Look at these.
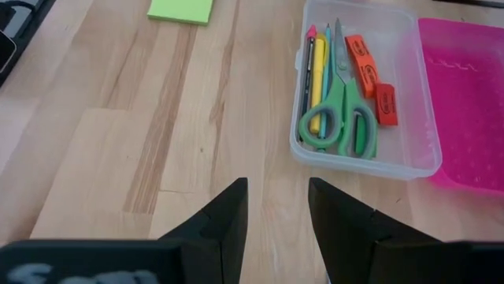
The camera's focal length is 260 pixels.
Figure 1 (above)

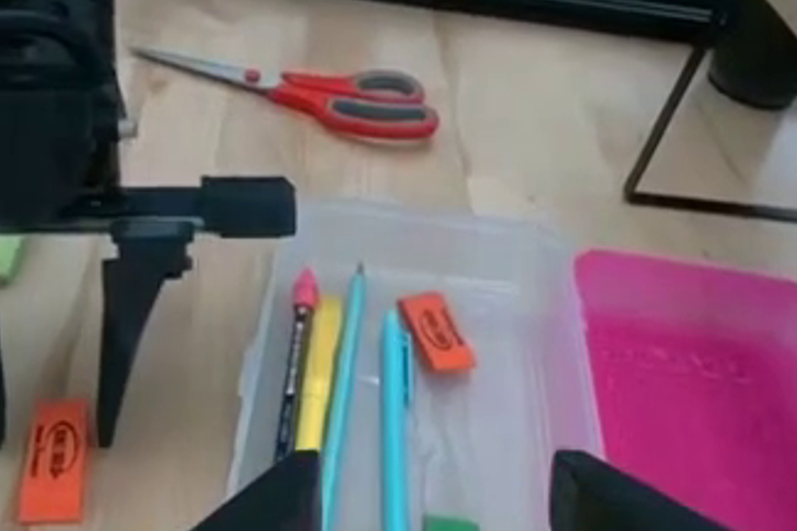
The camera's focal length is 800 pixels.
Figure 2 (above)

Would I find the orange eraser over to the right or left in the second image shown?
left
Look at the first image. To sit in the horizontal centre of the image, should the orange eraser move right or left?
left
